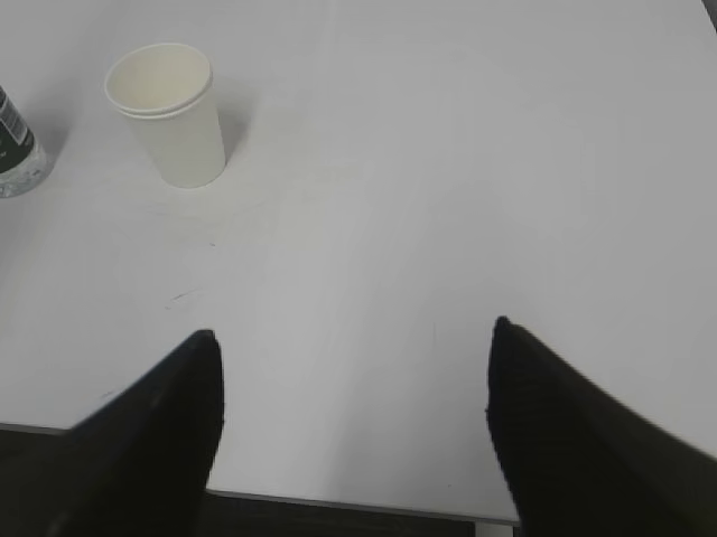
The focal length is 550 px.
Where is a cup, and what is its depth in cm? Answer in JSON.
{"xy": [171, 112], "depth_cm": 36.3}
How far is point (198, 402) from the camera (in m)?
0.102
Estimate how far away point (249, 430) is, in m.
0.333
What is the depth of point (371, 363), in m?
0.356
